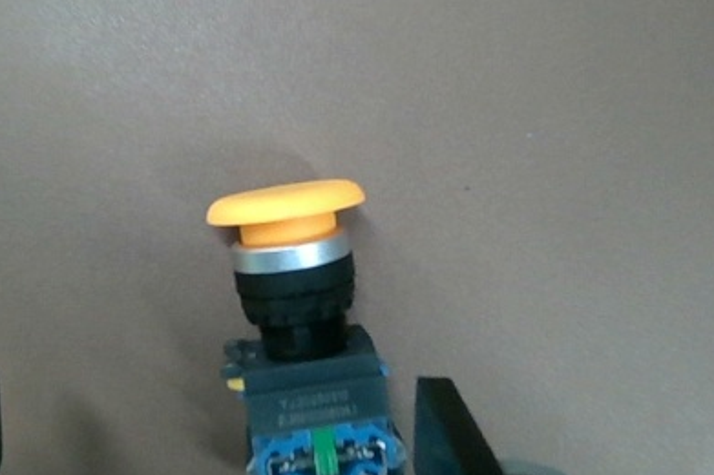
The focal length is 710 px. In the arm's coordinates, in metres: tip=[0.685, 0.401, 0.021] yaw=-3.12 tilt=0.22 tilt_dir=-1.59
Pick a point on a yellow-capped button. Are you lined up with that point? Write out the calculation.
Yellow-capped button: at (302, 379)
Where the gripper would land: (218, 367)
Error right in the picture ≈ 0.021 m
Error up in the picture ≈ 0.003 m
Picture right, in the arm's axes = (cos(yaw), sin(yaw)) = (cos(-3.12), sin(-3.12)) = (-1.000, -0.022)
Picture up, in the arm's axes = (-sin(yaw), cos(yaw)) = (0.022, -1.000)
Move = error right × picture right + error up × picture up = 0.021 × (-1.000, -0.022) + 0.003 × (0.022, -1.000) = (-0.021, -0.003) m
New position = tip + move = (0.685, 0.401) + (-0.021, -0.003) = (0.664, 0.398) m
Distance to move = √((-0.021)² + (-0.003)²) = 0.021 m
Lined up (within 0.02 m)? 0.021 ≥ 0.02, so no
